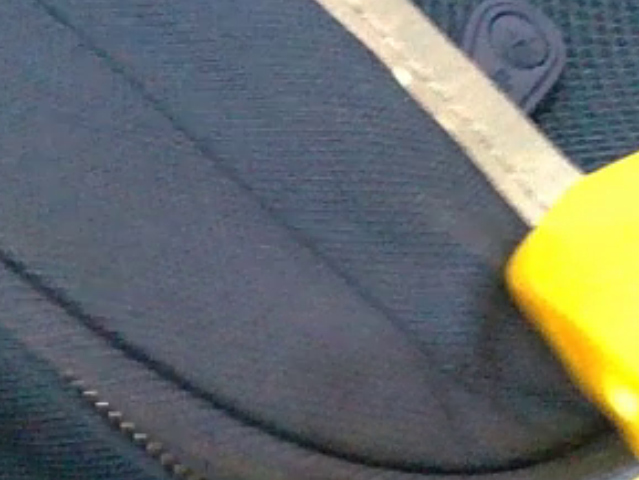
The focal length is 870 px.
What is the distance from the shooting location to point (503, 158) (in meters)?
0.106

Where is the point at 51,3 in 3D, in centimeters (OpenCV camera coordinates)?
(-3.2, -2.8, 10.6)

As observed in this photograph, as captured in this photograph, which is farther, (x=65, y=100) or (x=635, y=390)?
(x=65, y=100)

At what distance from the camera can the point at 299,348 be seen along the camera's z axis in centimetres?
9.6

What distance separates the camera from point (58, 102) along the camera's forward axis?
0.334ft

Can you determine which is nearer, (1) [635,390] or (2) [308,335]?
(1) [635,390]

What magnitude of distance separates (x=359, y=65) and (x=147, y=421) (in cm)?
4.9

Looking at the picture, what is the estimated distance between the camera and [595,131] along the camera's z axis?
112mm

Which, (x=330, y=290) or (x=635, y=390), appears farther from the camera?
(x=330, y=290)

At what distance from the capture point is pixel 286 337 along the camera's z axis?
0.096 metres

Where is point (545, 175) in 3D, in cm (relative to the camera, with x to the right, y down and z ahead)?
(2.7, -0.7, 10.5)

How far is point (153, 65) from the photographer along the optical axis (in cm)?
10.5

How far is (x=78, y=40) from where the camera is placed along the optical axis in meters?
0.105

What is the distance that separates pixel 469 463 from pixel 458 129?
0.039 meters

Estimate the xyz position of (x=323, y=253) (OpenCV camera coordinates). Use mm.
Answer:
(0, 2, 102)

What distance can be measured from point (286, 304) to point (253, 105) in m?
0.025

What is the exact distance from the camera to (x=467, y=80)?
0.108 m

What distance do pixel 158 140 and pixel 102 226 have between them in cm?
1.3

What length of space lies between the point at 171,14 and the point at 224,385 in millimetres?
45

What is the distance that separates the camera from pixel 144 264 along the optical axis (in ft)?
0.315
